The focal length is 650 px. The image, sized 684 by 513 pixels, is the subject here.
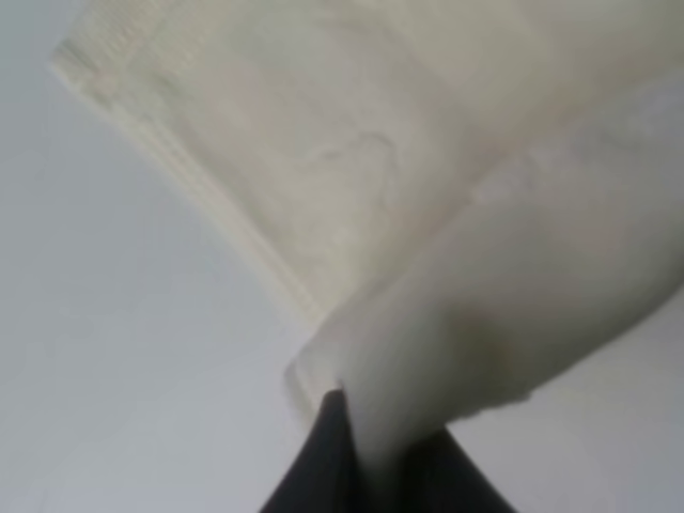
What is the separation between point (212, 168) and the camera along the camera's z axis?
195mm

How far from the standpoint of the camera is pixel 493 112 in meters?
0.175

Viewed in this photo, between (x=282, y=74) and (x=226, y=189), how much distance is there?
0.038 metres

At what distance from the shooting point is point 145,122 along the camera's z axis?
19.9 centimetres

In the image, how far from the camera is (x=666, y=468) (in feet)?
0.547

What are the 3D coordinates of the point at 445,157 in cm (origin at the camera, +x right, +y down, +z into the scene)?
(2.8, -2.6, 17.8)

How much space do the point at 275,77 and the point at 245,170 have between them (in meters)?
0.028

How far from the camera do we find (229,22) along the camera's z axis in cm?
19.1

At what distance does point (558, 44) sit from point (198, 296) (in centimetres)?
12.1

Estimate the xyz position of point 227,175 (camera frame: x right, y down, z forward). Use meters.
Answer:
(-0.034, -0.023, 0.195)

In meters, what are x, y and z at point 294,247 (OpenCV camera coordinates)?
(-0.014, -0.002, 0.193)

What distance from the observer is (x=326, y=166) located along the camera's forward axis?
0.188m

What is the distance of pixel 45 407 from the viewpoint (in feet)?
0.689

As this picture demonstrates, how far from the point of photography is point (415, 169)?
0.592 ft

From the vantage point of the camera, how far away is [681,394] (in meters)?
0.166

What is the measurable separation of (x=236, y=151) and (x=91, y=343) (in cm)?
7.6
